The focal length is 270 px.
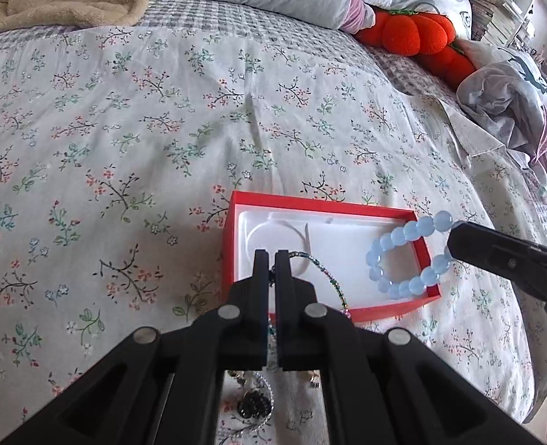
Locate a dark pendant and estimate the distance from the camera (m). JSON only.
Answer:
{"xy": [255, 406], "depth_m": 0.163}

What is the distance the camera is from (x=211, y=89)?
343 millimetres

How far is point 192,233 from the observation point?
23.2 centimetres

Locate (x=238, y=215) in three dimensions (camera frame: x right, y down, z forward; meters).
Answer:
(-0.026, -0.005, 0.200)

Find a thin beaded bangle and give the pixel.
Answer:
[333,282]

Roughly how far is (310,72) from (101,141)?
335 millimetres

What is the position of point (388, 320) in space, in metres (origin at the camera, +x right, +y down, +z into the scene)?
(0.112, 0.098, 0.236)

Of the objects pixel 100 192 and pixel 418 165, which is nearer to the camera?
pixel 100 192

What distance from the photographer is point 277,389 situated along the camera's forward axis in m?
0.185

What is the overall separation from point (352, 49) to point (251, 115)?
0.415 m

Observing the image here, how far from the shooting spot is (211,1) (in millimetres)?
484

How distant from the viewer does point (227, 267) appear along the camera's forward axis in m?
0.187

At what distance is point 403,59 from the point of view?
0.631 metres

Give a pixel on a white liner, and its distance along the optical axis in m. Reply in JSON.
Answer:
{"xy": [238, 222], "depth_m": 0.195}

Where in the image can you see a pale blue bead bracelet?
(404,261)

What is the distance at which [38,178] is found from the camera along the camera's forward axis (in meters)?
0.194

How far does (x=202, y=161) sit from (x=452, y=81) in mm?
826

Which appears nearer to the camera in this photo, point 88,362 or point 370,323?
point 88,362

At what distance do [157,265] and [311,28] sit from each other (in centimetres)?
65.9

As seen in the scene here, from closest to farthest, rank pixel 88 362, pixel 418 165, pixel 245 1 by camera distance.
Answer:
pixel 88 362 → pixel 418 165 → pixel 245 1

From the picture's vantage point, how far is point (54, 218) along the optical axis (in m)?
0.189
